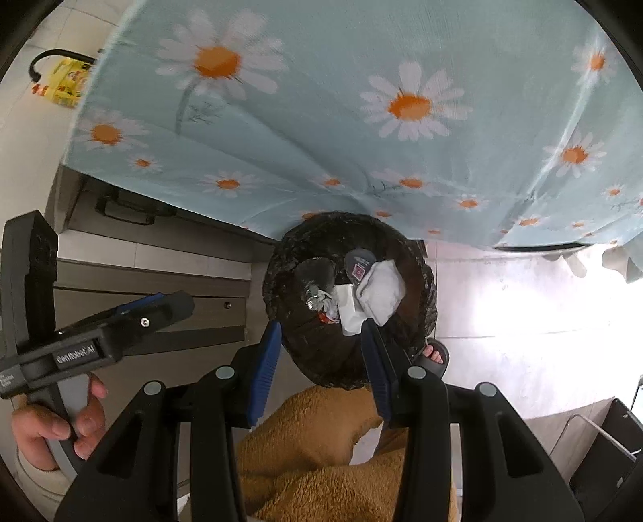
Is the gap between the camera and the point at 313,282 smaller than 78 cm? Answer yes or no. -> yes
The point at 408,382 to the point at 313,282, how far? -> ~32.2 cm
The point at 396,259 vs the point at 408,382: is the first one farther from the camera? Answer yes or no. -> yes
What's the distance from my viewpoint to the point at 136,275? -> ~60.4 cm
